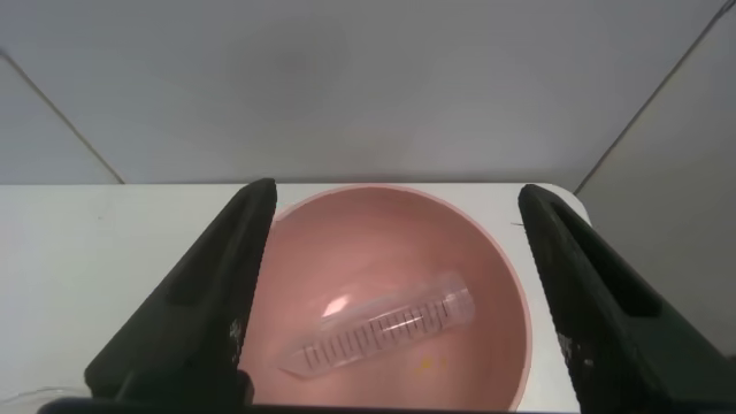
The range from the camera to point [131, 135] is 27.0 cm.
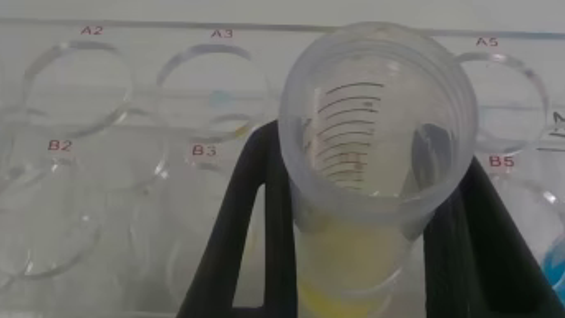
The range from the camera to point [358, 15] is 24.5 cm.
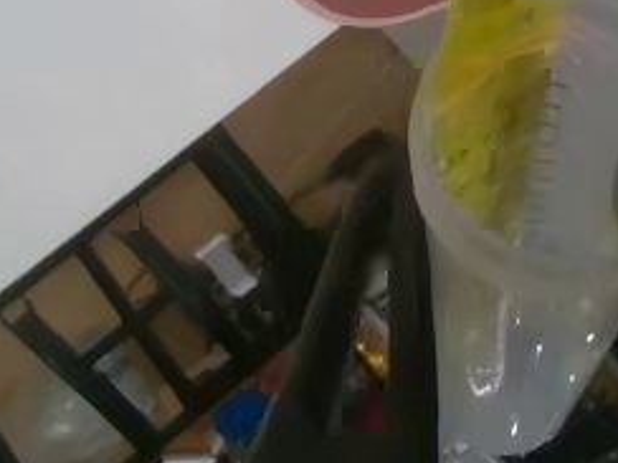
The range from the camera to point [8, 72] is 27.9 cm.
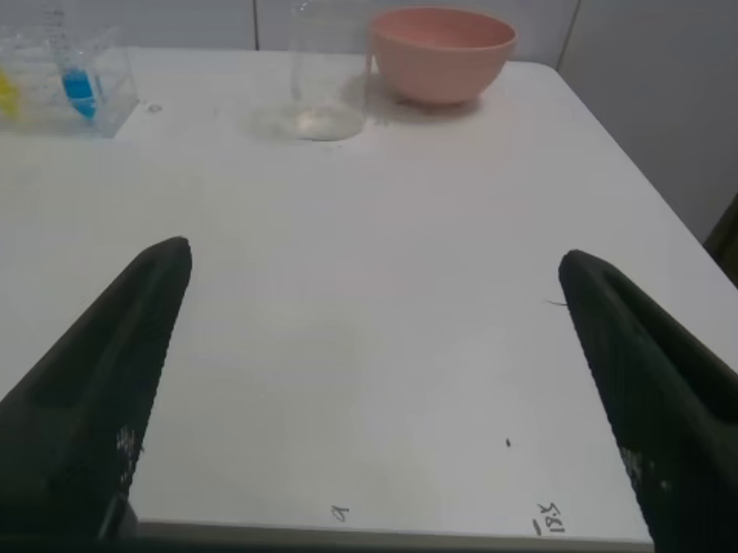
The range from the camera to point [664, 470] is 8.6 cm.
